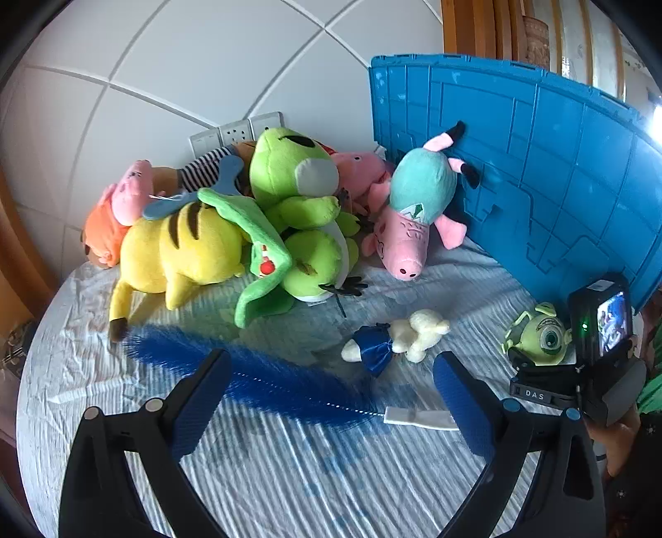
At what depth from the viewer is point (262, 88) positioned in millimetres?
514

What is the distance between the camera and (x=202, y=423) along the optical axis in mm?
73

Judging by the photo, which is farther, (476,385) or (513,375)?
(513,375)

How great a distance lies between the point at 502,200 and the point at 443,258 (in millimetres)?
135

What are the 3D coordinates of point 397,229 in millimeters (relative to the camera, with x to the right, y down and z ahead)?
(85, -63, 309)

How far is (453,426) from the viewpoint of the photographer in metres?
0.20

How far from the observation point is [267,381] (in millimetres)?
238

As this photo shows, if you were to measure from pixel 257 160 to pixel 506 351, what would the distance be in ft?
1.19

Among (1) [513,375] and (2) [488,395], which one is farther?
(1) [513,375]

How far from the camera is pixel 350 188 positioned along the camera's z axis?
349mm

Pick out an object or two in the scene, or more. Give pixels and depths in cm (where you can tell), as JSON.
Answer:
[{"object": "white handle", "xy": [418, 418], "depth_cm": 20.6}, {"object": "green one-eyed plush", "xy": [542, 337], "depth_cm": 20.6}, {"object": "blue bristle brush", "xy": [265, 372], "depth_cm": 24.0}, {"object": "blue dress", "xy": [376, 347], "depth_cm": 23.0}, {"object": "blue crate", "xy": [538, 165]}]

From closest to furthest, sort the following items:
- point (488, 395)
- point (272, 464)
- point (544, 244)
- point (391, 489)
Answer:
point (488, 395), point (391, 489), point (272, 464), point (544, 244)

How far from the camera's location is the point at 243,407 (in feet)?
0.76

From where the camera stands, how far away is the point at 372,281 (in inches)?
13.60

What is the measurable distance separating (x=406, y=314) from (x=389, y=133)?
1.172ft

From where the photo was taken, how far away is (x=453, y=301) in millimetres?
310

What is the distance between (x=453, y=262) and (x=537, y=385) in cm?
22.8

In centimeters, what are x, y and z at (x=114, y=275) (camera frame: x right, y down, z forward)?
(-47.3, -1.1, 40.8)
